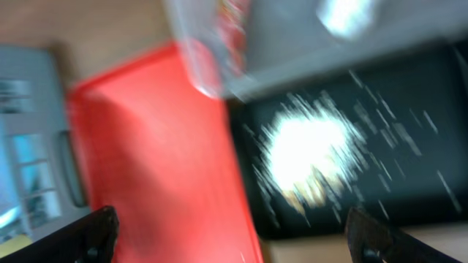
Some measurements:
If the end effector wanted to touch the black tray at pixel (x=418, y=80), how should it shift along each of its own axes in millimeters?
The fingertips will meet the black tray at pixel (x=418, y=80) after a gripper-frame move of 203 mm to the right, 15 mm up and 186 mm forward.

